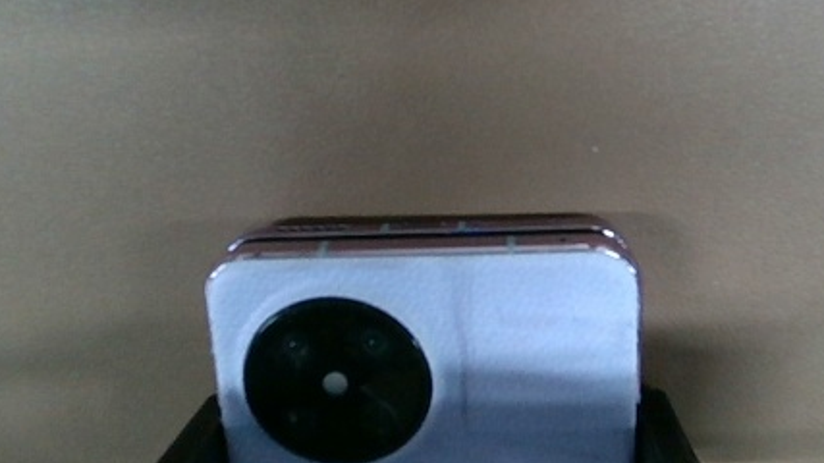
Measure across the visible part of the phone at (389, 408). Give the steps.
Real size ≈ 6.9 cm
Endpoints: (222, 408), (635, 408)
Size in the image = 635 - 222 = 413 px
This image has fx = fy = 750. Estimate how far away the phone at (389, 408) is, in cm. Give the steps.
Depth = focal length · real size / size in the image = 750 · 6.9 / 413 = 12.5 cm
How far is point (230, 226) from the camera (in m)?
0.139
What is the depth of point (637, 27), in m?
0.123
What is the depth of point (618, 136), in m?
0.130
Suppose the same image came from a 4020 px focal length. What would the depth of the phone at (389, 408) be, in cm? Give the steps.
Depth = focal length · real size / size in the image = 4020 · 6.9 / 413 = 67.2 cm
